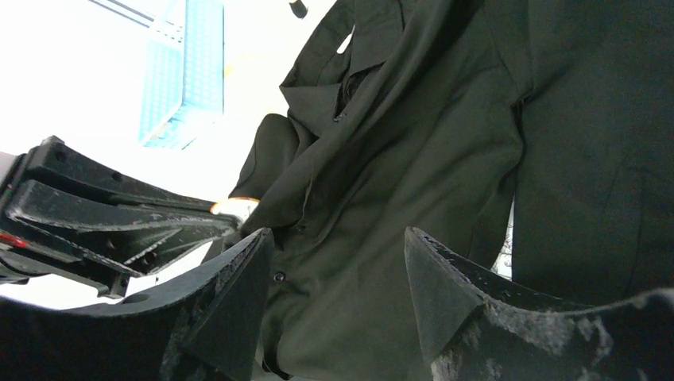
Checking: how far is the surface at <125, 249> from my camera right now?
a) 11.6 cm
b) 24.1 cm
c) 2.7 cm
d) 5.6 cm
b) 24.1 cm

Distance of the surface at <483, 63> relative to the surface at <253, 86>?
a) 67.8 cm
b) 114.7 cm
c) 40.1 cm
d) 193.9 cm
c) 40.1 cm

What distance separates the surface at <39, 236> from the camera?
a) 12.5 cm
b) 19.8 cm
b) 19.8 cm

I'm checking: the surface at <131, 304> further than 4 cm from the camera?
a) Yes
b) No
a) Yes

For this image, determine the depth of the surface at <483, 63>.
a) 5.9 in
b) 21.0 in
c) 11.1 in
c) 11.1 in

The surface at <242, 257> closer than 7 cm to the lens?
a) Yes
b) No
b) No

